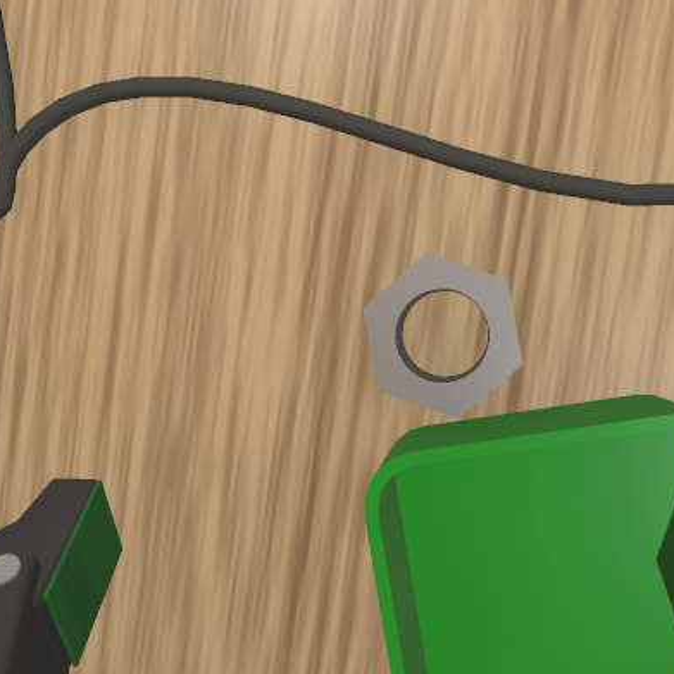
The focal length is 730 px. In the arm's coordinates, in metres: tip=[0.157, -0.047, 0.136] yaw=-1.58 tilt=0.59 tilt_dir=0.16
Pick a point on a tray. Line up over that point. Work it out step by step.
Tray: at (545, 580)
Where the gripper would land: (417, 453)
Offset right in the image ~ 0.034 m
Offset up in the image ~ -0.042 m
Image right, in the arm's axes = (cos(yaw), sin(yaw)) = (cos(-1.58), sin(-1.58)) = (-0.009, -1.000)
Image up, in the arm's axes = (-sin(yaw), cos(yaw)) = (1.000, -0.009)
Move = offset right * image right + offset up * image up = 0.034 * (-0.009, -1.000) + (-0.042) * (1.000, -0.009) = (-0.042, -0.034) m
Goal = tip + move = (0.157, -0.047) + (-0.042, -0.034) = (0.115, -0.081) m
Length of the move = sqrt((-0.042)**2 + (-0.034)**2) = 0.054 m
Lined up before moving (within 0.02 m)? 0.054 >= 0.02, so no
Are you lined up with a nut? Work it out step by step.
Nut: at (388, 337)
Where the gripper would land: (417, 453)
Offset right in the image ~ -0.010 m
Offset up in the image ~ 0.027 m
Image right, in the arm's axes = (cos(yaw), sin(yaw)) = (cos(-1.58), sin(-1.58)) = (-0.009, -1.000)
Image up, in the arm's axes = (-sin(yaw), cos(yaw)) = (1.000, -0.009)
Move = offset right * image right + offset up * image up = -0.010 * (-0.009, -1.000) + 0.027 * (1.000, -0.009) = (0.027, 0.010) m
Goal = tip + move = (0.157, -0.047) + (0.027, 0.010) = (0.184, -0.037) m
Length of the move = sqrt(0.027**2 + 0.010**2) = 0.029 m
Lined up (within 0.02 m)? 0.029 >= 0.02, so no
